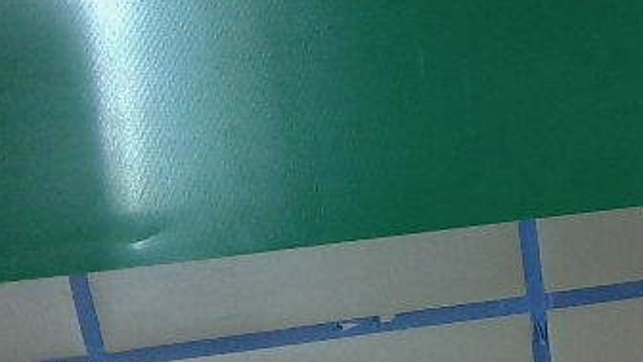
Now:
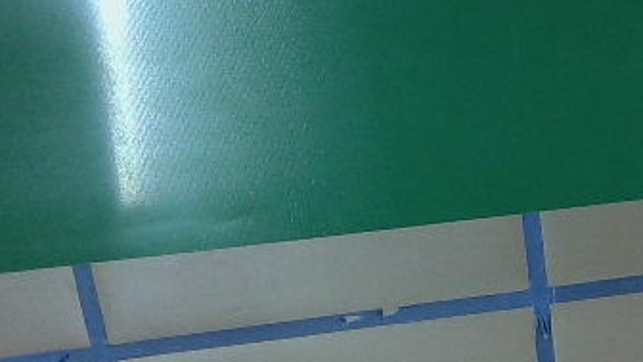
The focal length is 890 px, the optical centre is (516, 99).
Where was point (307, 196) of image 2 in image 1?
[302, 204]
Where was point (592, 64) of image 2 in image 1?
[586, 71]
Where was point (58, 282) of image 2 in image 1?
[55, 292]
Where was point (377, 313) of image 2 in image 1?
[374, 320]
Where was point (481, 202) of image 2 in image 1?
[476, 209]
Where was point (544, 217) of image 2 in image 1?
[540, 224]
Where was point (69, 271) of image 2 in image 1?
[66, 280]
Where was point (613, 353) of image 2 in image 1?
[610, 358]
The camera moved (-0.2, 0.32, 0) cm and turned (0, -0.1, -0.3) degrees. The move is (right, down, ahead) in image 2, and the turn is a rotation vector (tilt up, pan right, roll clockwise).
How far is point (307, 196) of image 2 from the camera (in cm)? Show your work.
Same point in image 1: (302, 204)
Lens distortion: small
With the camera's turn undone = (302, 204) rotated by (0, 0.1, 0.3) degrees = (303, 203)
Shift in y = 203 - 196 = 7 px, too small to triangulate
Depth ≈ 40.4 cm
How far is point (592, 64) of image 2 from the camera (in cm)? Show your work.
Same point in image 1: (586, 71)
Lens distortion: small
With the camera's turn undone = (586, 71) rotated by (0, 0.1, 0.3) degrees = (588, 71)
Shift in y = 71 - 64 = 7 px, too small to triangulate
Depth ≈ 39.7 cm
